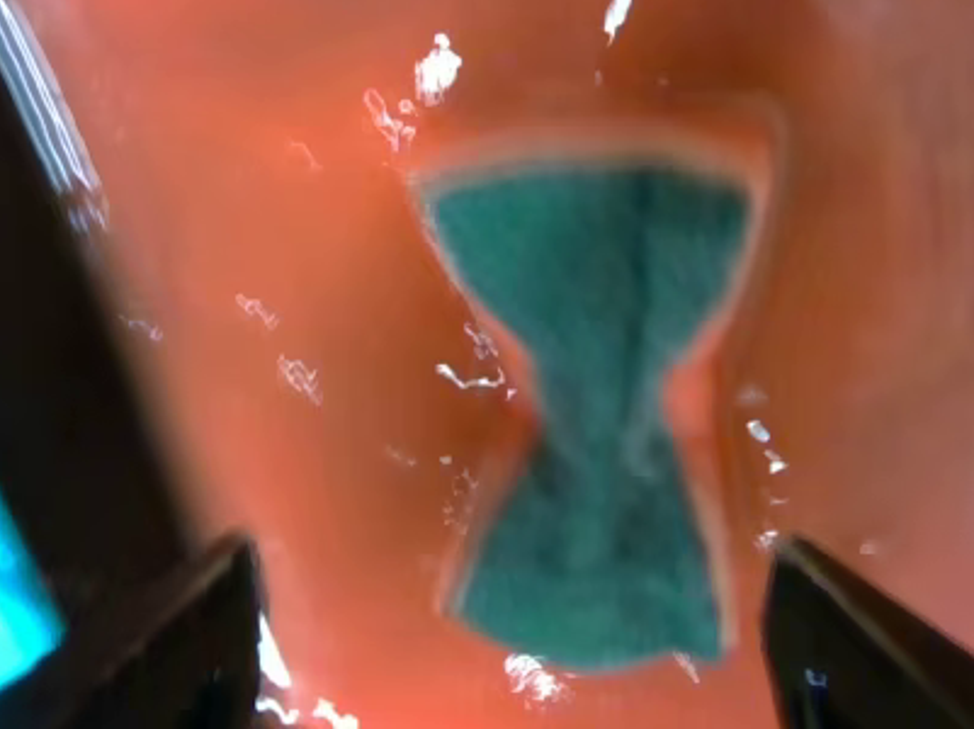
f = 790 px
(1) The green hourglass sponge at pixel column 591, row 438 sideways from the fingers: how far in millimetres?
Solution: Best guess: 13 millimetres to the right.
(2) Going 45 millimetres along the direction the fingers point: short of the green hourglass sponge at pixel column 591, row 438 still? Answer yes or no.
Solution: No.
